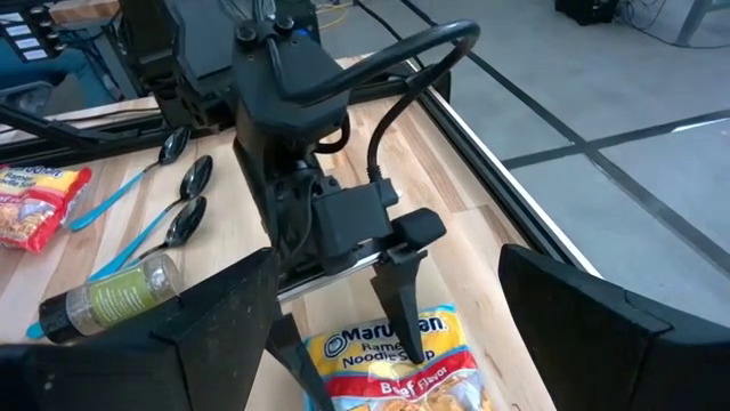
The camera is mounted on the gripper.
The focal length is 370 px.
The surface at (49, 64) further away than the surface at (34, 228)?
yes

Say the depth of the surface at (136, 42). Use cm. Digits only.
45

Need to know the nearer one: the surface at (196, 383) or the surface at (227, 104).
surface at (196, 383)

